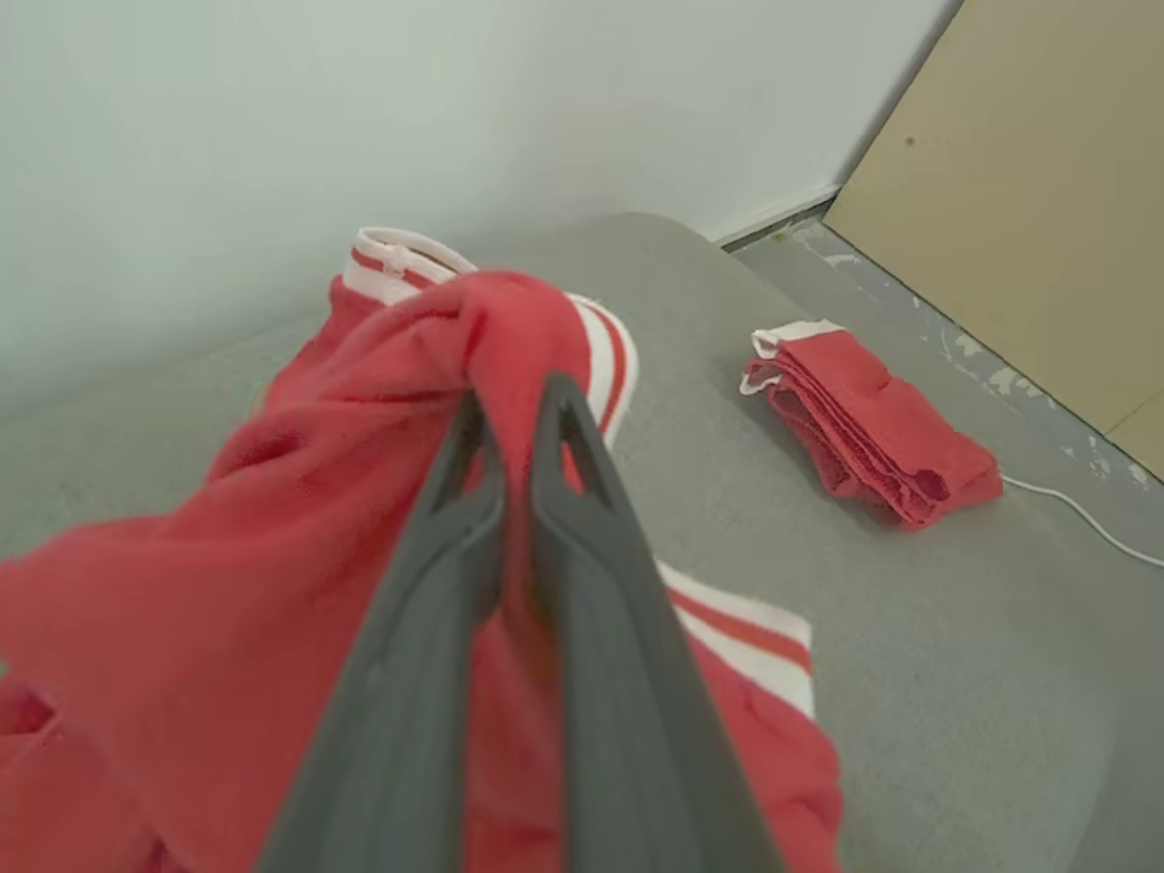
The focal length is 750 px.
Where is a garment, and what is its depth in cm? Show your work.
Pixel: (896, 458)
Endpoints: (753, 335), (952, 510)
Size in the image = √((952 − 753)² + (510 − 335)²) = 265 px
Actual size ≈ 16.0 cm
Depth = focal length × actual size ÷ size in the image = 750 × 16.0 ÷ 265 = 45.3 cm
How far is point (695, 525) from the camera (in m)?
0.429
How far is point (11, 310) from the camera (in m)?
0.471
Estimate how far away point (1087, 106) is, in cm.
100.1
